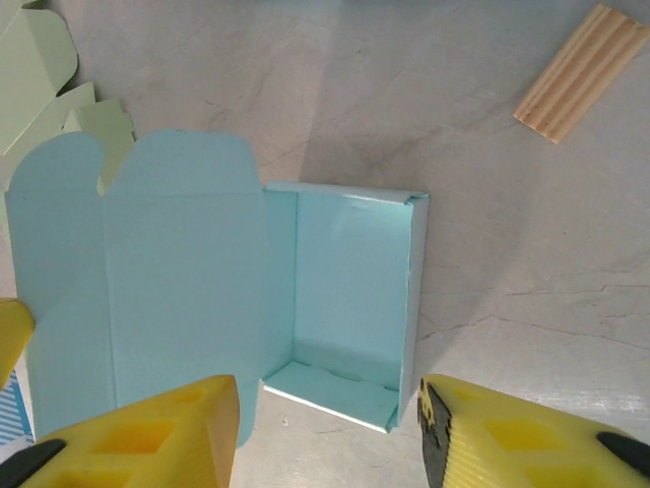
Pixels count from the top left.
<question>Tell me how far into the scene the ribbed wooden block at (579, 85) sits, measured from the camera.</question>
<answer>approx. 19.7 centimetres</answer>
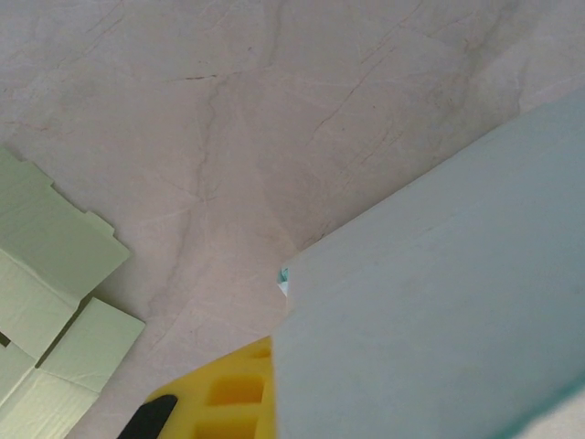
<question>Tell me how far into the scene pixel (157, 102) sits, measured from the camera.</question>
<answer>approx. 20.2 centimetres</answer>
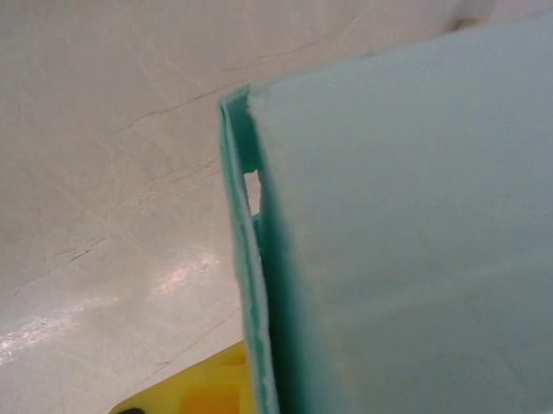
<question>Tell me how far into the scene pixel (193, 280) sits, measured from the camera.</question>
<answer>approx. 20.9 centimetres</answer>
